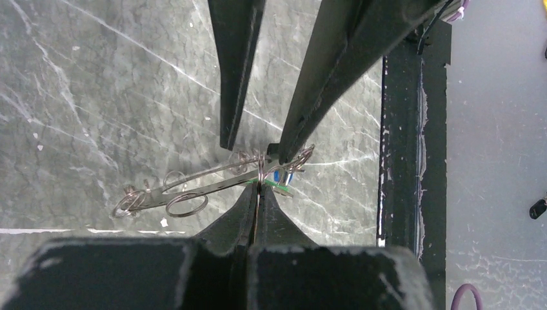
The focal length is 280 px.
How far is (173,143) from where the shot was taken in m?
0.273

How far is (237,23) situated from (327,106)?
4.1cm

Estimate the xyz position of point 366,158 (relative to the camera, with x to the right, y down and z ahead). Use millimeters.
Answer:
(120, 2, 356)

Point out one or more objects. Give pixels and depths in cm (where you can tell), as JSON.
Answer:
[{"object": "black base rail", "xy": [400, 142], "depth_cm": 37.7}, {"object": "green key", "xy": [278, 186]}]

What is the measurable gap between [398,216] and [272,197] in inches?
11.96

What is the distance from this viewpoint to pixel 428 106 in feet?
1.303

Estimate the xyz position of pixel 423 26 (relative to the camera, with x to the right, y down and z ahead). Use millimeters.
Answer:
(214, -184, 391)

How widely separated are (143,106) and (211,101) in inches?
2.56

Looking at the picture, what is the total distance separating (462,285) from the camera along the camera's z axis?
0.365 m

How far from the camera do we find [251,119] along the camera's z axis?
304mm

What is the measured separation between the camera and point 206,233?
83 mm

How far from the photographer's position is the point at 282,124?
1.040 feet

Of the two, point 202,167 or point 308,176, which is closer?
point 202,167

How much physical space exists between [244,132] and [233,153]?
2.6cm

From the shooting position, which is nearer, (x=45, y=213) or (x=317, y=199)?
(x=45, y=213)

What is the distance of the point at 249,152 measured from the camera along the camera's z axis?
300 millimetres

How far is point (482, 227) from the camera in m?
0.422

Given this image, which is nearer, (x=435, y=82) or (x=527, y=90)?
(x=435, y=82)
